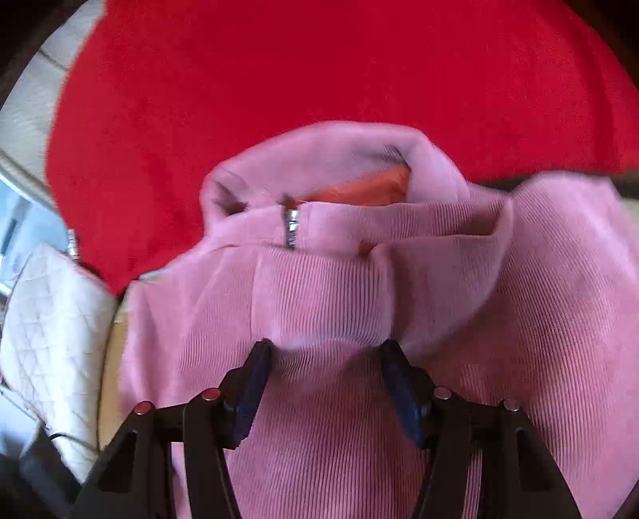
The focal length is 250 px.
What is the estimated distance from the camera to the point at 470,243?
0.303ft

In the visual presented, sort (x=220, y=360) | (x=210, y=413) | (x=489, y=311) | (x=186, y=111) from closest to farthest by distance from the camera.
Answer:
(x=210, y=413)
(x=489, y=311)
(x=220, y=360)
(x=186, y=111)

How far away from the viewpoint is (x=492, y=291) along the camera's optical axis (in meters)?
0.090

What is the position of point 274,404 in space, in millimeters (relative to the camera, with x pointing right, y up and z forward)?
(-23, -57, 100)

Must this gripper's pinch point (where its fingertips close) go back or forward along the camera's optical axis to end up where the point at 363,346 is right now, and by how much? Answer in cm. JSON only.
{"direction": "back", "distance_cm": 2.6}

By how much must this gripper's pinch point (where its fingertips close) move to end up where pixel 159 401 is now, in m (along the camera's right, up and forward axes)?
(-0.119, -0.051, 0.002)

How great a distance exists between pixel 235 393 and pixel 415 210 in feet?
0.346

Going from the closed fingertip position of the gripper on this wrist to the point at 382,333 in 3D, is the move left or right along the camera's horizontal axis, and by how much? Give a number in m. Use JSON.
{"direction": "right", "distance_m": 0.024}

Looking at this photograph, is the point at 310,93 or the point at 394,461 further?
the point at 310,93

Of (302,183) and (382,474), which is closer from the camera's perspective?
(382,474)

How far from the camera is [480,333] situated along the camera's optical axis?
0.088 m

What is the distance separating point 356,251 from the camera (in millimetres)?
110

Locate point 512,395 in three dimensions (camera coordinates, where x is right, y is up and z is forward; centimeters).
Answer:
(7.5, -4.6, 6.8)

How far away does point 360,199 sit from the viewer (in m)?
0.116

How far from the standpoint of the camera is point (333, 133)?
0.106 m

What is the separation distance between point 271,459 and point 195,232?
235mm

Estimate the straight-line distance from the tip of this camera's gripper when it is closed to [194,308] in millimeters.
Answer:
83

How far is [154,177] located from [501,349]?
1.120ft

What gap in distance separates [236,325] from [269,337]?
2.1 centimetres

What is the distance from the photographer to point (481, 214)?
9.7 centimetres

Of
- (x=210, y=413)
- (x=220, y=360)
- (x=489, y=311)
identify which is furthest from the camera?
(x=220, y=360)

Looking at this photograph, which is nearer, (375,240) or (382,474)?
(382,474)

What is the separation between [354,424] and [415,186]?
0.112m

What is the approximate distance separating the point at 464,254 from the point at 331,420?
9.0 cm

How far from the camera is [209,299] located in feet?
0.421

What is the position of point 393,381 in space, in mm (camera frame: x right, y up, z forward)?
(27, -39, 87)

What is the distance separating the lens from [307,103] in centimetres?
14.4
